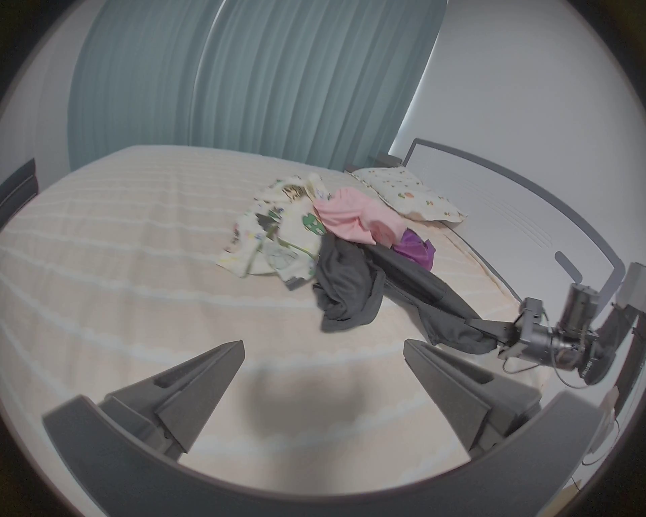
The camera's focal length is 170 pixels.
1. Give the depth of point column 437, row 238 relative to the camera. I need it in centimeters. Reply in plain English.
Point column 437, row 238 appears at a camera distance of 67.4 cm.
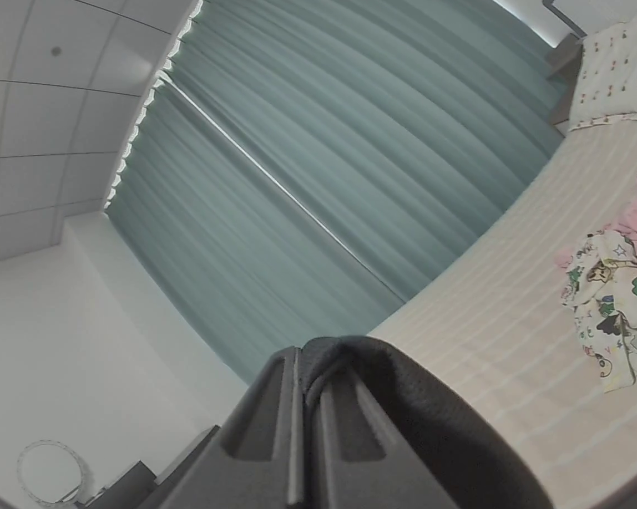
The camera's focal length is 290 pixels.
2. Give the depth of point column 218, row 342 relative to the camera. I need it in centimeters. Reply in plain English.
Point column 218, row 342 appears at a camera distance of 256.3 cm.
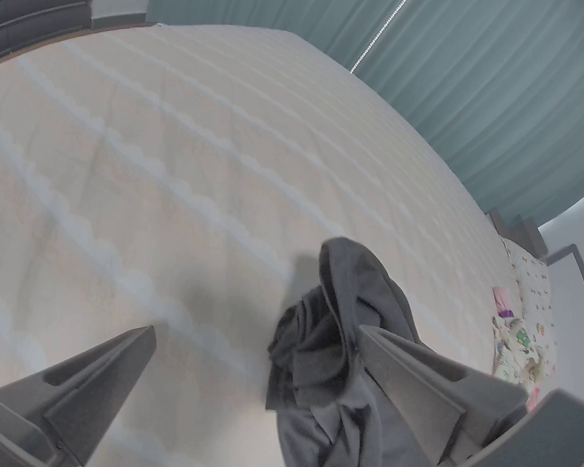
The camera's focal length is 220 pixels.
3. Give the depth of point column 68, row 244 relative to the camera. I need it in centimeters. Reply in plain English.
Point column 68, row 244 appears at a camera distance of 9.4 cm.
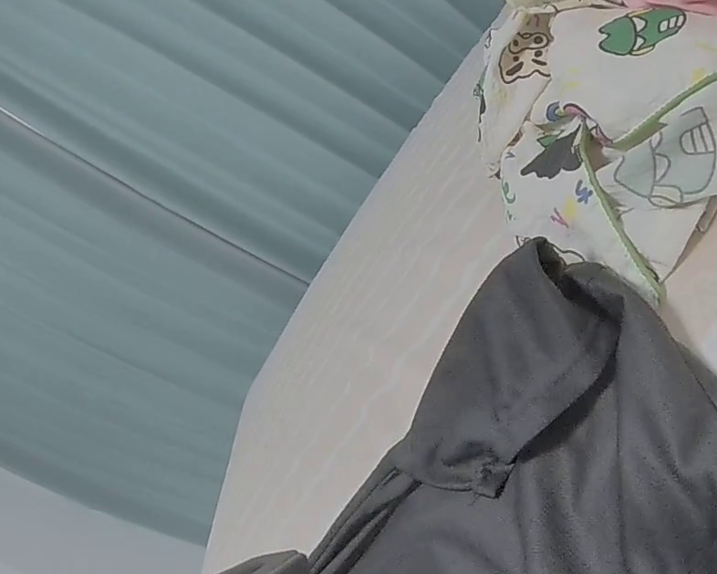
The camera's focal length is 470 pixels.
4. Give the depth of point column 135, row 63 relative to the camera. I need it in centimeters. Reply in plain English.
Point column 135, row 63 appears at a camera distance of 141.1 cm.
